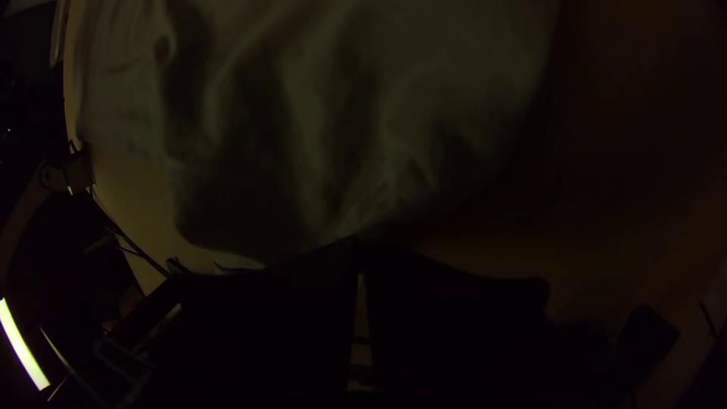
| camera depth of pixel x=455, y=104 | 74 mm |
| lens-to-pixel x=415, y=235 distance | 98 mm |
| pixel x=415, y=235 → pixel x=485, y=218 length | 31 mm |
| depth to pixel x=235, y=77 | 92 mm |
| depth of pixel x=527, y=172 | 87 mm |
| Distance (pixel x=287, y=113, pixel x=455, y=104) | 59 mm |
| lens-to-pixel x=549, y=118 distance | 77 mm |
